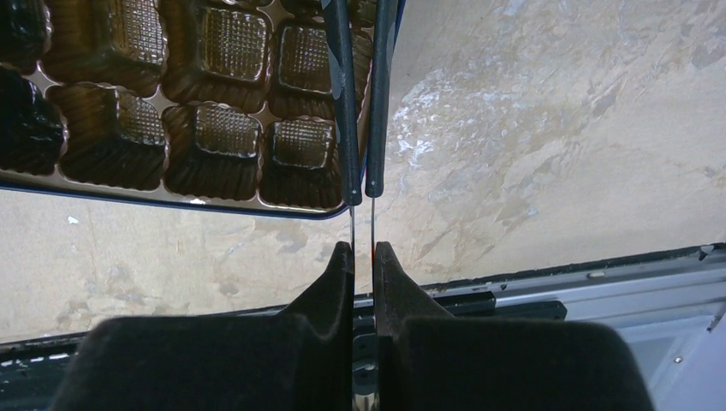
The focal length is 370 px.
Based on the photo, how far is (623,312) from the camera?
0.372 m

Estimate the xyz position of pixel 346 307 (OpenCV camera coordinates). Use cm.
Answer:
(-0.5, 2.1, 8.3)

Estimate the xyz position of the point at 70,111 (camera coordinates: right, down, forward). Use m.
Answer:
(-0.132, -0.044, 0.162)

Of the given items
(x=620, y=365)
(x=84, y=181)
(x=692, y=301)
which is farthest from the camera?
(x=692, y=301)

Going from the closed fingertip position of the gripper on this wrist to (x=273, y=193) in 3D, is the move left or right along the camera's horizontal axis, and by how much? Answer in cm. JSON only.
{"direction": "left", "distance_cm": 4.8}

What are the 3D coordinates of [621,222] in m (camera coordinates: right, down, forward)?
(0.212, 0.009, 0.312)

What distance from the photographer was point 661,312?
1.253 ft

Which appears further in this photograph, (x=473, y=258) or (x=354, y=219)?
(x=473, y=258)

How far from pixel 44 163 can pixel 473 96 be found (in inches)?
9.09

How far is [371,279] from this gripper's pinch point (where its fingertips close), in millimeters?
48

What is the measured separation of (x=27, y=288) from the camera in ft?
0.828

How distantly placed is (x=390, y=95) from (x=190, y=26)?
0.111m

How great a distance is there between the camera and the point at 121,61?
18.1 cm

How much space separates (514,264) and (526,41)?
7.03 inches

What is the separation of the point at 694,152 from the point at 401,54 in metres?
0.249

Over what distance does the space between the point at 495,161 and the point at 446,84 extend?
68 millimetres

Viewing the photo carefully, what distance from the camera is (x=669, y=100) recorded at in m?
0.257

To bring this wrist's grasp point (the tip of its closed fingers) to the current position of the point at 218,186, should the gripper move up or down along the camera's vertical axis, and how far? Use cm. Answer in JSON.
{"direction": "up", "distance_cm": 2.8}

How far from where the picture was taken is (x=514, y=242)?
0.999 ft

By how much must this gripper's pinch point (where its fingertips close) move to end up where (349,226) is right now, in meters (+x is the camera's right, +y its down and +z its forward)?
(-0.013, -0.005, 0.119)

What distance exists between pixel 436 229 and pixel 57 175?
0.226 meters

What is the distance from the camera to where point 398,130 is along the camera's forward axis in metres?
0.237

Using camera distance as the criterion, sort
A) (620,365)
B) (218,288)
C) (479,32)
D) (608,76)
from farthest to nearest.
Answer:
(218,288)
(608,76)
(479,32)
(620,365)

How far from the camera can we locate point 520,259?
0.315 metres

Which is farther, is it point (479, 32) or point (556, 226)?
point (556, 226)

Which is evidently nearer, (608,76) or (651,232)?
(608,76)

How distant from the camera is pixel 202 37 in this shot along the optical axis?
0.607 feet
